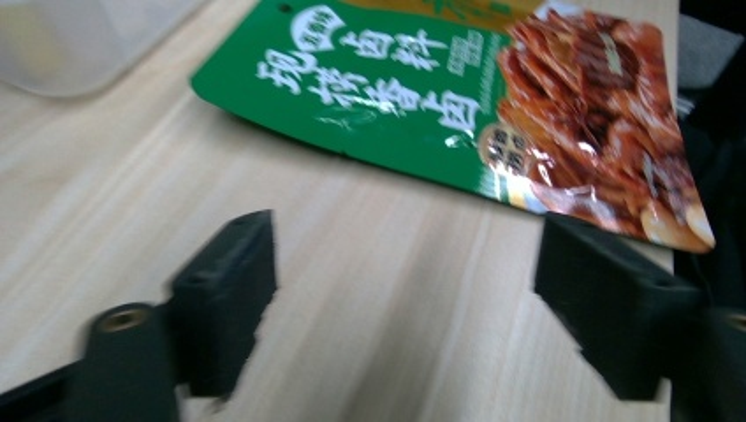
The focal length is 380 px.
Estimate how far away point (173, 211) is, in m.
0.145
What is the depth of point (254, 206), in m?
0.150
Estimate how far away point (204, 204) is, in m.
0.148
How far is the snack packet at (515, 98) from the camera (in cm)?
18.6
